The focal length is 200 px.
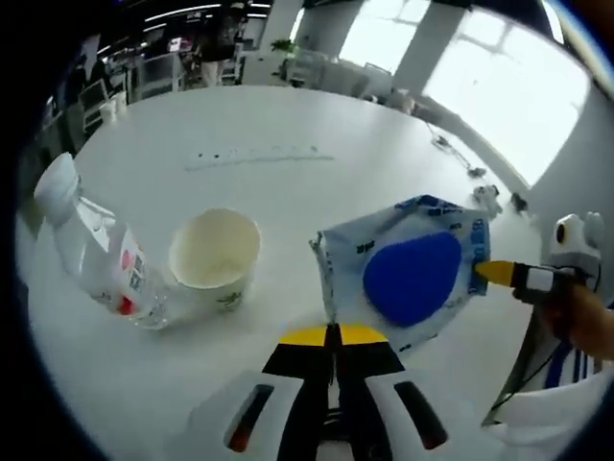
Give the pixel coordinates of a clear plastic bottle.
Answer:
[96, 259]

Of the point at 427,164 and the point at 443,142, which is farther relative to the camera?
the point at 443,142

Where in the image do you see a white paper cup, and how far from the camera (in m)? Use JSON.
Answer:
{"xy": [216, 259], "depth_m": 0.181}

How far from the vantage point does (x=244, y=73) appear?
6.107 feet

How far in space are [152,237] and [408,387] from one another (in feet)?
0.947

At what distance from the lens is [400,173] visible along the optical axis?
0.458 meters

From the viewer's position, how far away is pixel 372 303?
140 mm

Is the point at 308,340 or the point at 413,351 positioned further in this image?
the point at 413,351

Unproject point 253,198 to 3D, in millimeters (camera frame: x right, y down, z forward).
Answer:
(-104, -55, 274)

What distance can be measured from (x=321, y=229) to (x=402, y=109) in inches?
79.02

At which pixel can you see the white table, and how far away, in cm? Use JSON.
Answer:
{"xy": [288, 125], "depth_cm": 44.7}

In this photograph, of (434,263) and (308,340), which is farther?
(434,263)

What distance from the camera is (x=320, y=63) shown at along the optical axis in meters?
0.947

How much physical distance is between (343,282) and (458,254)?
123 mm

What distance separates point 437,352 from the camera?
0.209 metres

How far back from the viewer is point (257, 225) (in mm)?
250

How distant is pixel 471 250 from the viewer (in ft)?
0.588

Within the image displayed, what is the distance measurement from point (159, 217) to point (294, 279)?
20.4cm

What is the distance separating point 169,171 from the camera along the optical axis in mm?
256

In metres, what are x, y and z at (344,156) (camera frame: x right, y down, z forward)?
(0.040, -0.178, 0.421)
